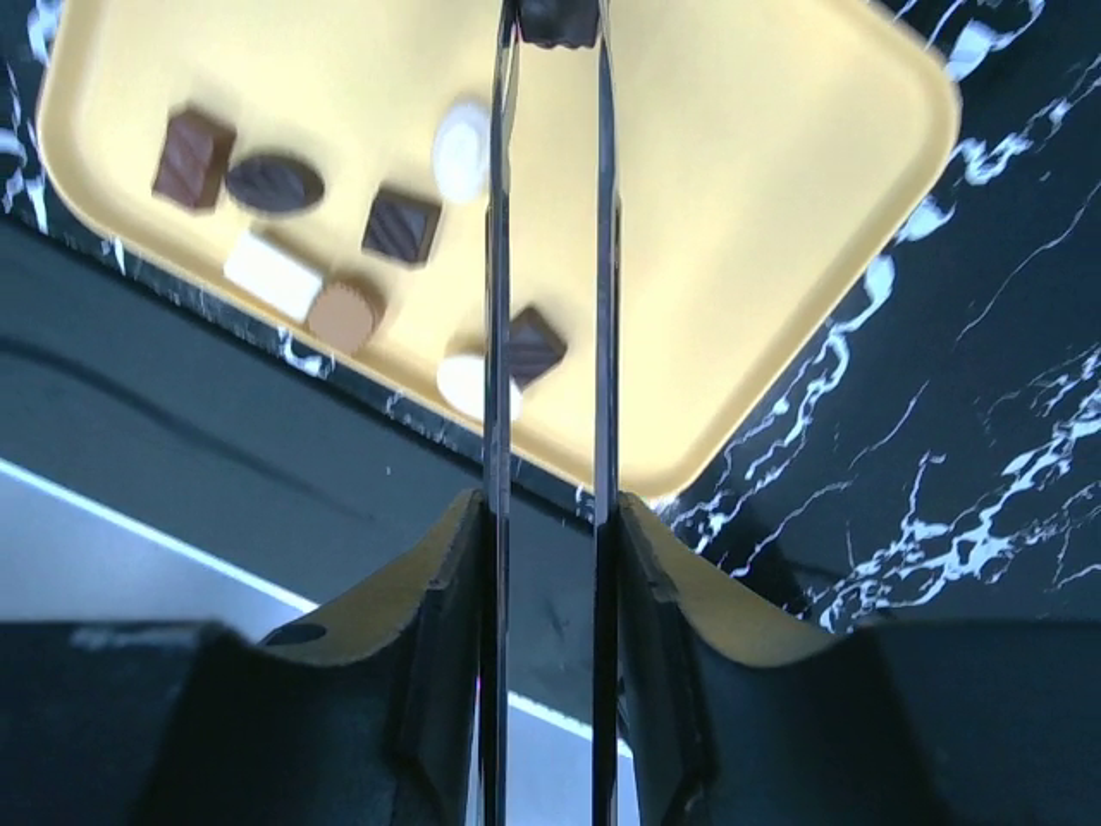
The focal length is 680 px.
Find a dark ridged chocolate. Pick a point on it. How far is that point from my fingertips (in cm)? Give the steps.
Where the fingertips would meet: pixel (549, 508), depth ≈ 14.9 cm
Dark ridged chocolate: pixel (272, 184), depth ≈ 26.1 cm
Forward = object depth − fingertip depth = 26.1 − 14.9 = 11.2 cm
Right of the fingertips ≈ -10.9 cm
Down from the fingertips ≈ -11.1 cm
Distance = √(forward² + right² + down²) = √(11.2² + (-10.9)² + (-11.1)²) = 19.2 cm
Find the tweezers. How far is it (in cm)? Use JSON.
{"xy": [487, 783], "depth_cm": 11.8}
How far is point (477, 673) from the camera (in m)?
0.12
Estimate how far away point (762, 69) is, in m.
0.25
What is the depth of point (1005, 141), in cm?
26.5
